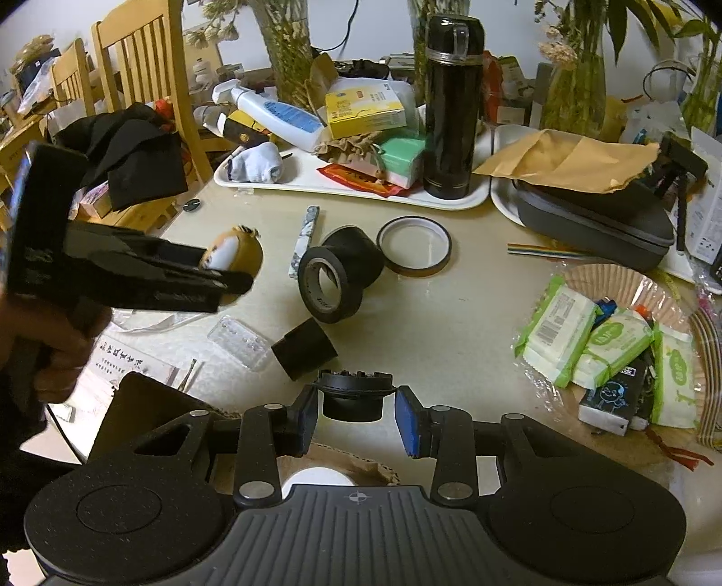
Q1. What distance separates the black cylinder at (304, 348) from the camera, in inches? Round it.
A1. 11

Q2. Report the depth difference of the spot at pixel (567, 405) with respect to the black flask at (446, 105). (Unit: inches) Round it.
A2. -3

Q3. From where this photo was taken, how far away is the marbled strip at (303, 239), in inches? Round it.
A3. 15

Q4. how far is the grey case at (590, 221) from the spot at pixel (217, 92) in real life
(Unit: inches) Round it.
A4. 23

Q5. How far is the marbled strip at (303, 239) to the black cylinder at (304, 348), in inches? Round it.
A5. 6

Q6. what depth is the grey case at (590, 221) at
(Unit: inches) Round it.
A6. 11

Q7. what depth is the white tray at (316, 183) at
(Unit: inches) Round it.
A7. 18

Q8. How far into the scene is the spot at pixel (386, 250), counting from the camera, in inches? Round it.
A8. 15

